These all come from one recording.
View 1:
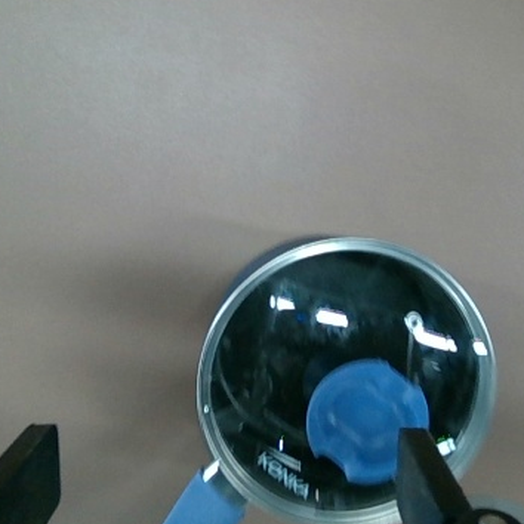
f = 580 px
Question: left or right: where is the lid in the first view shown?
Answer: Right.

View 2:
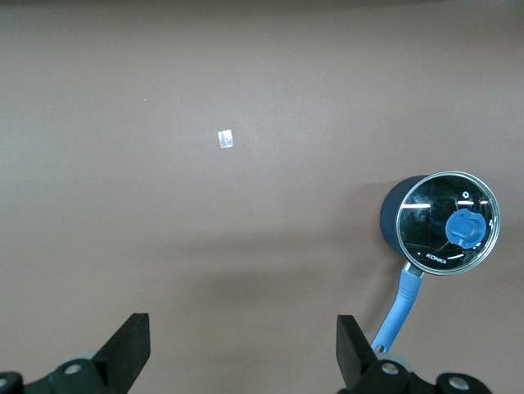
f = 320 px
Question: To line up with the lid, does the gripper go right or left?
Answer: Right.

